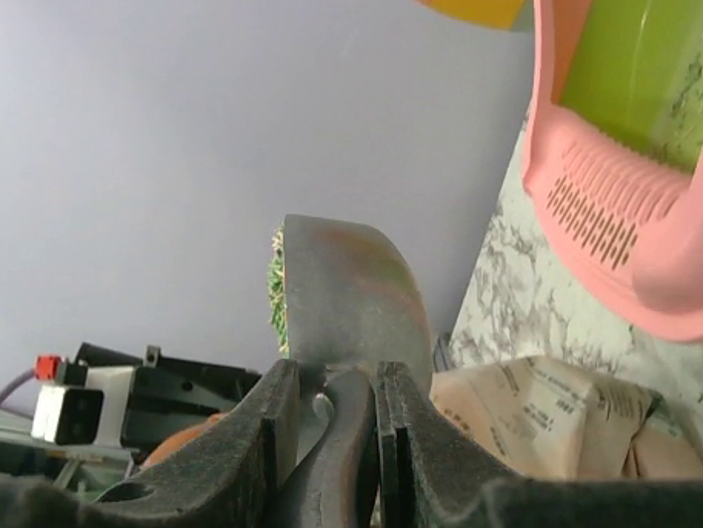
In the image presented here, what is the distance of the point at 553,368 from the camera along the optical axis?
1.225 ft

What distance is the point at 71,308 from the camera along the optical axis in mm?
907

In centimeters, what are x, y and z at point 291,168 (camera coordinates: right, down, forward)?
(-8.0, -12.7, 82.6)

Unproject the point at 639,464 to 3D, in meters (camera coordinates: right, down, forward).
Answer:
(0.161, 0.112, 0.328)

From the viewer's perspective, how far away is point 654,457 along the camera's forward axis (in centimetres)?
32.6

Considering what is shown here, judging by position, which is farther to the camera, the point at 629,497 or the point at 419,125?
the point at 419,125

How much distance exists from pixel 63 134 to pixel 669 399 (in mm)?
759

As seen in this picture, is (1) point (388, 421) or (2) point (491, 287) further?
(2) point (491, 287)

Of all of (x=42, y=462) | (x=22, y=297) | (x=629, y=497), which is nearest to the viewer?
(x=629, y=497)

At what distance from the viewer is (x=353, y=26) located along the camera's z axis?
0.754 meters

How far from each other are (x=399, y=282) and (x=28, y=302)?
88.1 centimetres

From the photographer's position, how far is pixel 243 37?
2.487 ft

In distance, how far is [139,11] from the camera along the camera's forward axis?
743 millimetres

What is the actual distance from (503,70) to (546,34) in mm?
374

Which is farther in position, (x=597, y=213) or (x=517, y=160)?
(x=517, y=160)

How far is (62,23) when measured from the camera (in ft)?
2.448

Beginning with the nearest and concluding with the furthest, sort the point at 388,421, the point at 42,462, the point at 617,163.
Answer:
the point at 388,421
the point at 617,163
the point at 42,462

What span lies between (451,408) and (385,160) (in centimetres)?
52.1

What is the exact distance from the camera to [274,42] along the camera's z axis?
0.760 meters

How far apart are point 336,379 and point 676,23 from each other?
427 millimetres

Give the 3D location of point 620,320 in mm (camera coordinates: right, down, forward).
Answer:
(206, 44, 455)

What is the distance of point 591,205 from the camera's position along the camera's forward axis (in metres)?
0.353

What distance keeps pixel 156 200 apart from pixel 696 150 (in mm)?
664
